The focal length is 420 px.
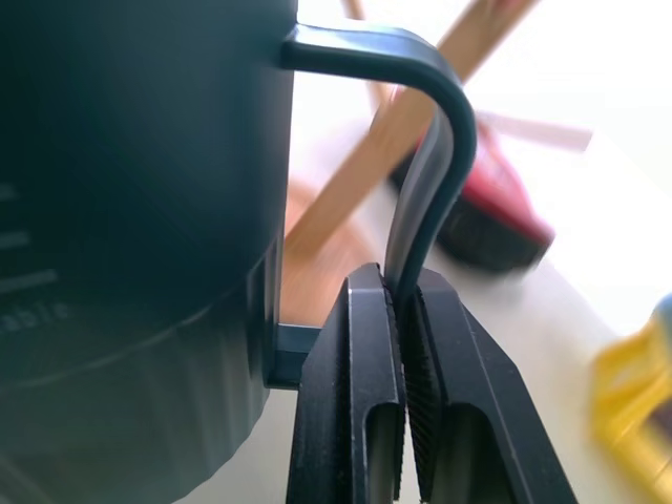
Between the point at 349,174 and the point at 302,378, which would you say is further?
the point at 349,174

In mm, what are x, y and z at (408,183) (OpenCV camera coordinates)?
(15, -13, 77)

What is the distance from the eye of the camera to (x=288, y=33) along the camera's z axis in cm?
6.1

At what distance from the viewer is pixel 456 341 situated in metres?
0.067

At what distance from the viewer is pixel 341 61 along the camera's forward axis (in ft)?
0.193

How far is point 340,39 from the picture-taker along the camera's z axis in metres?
0.061

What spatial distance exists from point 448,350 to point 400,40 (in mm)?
49

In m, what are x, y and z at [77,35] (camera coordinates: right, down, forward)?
(-0.031, -0.026, 0.050)

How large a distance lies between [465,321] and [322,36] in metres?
0.051

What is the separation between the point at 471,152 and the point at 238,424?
0.079m

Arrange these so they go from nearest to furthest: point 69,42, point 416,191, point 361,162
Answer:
point 69,42
point 416,191
point 361,162

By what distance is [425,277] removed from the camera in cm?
8.1

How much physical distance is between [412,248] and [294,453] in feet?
0.124

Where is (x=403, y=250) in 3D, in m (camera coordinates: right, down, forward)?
(0.013, 0.000, 0.074)

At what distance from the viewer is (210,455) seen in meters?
0.096

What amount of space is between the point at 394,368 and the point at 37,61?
0.062 meters

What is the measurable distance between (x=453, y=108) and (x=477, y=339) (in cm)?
3.7

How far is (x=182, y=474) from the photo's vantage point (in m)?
0.093

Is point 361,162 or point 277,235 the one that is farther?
point 361,162

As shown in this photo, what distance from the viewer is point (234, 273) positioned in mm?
70

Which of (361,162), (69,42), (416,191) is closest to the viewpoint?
(69,42)

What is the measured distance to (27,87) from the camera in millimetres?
50
